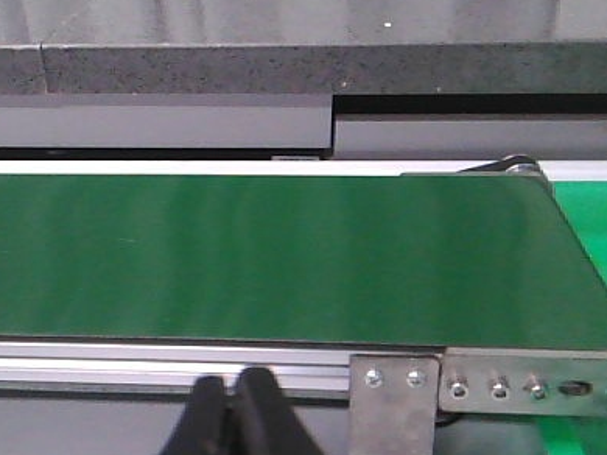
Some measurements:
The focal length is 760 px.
Check whether the distance from the camera to the spot at <520, 142> exceeds 100 centimeters. Answer yes or no.
no

What's the distance to the spot at <7, 134> from the camera position? I need it in centimeters. No need to be exact.
61 centimeters

Give an estimate of the distance between the spot at <201, 292> and the spot at <7, 134>. I need it in centimeters. No need to be exact.
36 centimeters

Tell me whether the spot at <234, 42> is closer to the camera than the spot at <201, 292>. Answer yes or no.
no

Which is nearest the camera out of the spot at <105, 44> and the spot at <475, 426>?
the spot at <475, 426>

